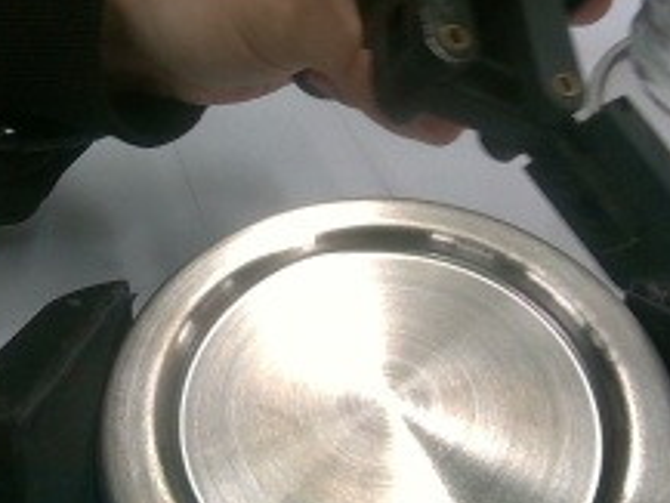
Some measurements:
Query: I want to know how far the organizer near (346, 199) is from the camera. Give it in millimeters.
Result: No organizer in this image
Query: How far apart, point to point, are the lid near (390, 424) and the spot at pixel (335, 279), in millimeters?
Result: 20
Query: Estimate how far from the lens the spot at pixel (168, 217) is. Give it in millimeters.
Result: 328
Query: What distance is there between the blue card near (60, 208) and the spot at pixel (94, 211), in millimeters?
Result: Not in this picture
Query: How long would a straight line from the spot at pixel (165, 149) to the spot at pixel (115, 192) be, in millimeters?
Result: 40
